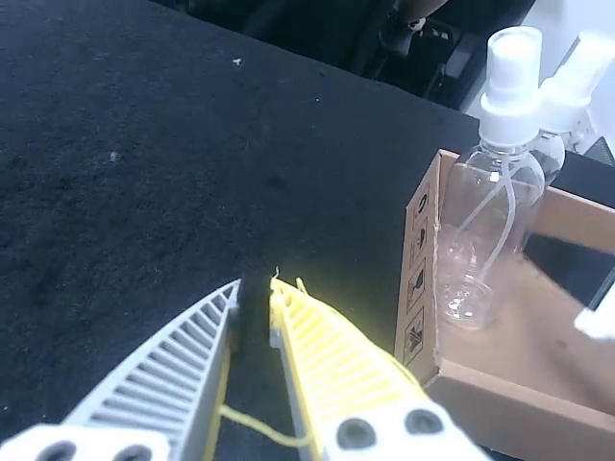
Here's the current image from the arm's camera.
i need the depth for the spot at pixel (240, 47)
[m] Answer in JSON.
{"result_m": 0.408}
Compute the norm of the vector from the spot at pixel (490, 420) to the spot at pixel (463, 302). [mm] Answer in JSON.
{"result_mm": 73}
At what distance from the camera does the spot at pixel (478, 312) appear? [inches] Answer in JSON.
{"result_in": 9.7}
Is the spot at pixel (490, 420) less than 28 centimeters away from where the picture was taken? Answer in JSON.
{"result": true}
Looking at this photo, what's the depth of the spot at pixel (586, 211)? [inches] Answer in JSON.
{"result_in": 10.0}
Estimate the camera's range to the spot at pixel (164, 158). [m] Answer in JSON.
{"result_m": 0.289}
